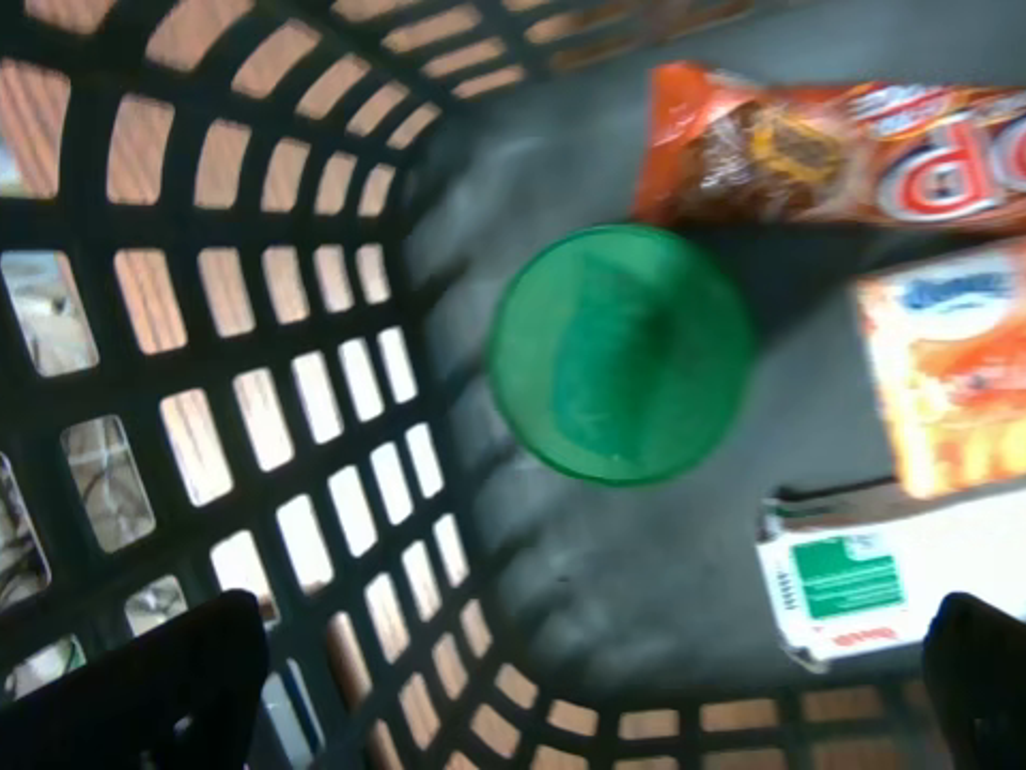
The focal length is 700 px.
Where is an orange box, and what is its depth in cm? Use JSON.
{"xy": [956, 311], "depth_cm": 20.5}
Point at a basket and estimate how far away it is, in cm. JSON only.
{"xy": [238, 189], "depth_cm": 17.1}
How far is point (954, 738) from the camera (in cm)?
8.8
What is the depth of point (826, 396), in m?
0.245
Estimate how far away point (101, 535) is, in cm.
13.1
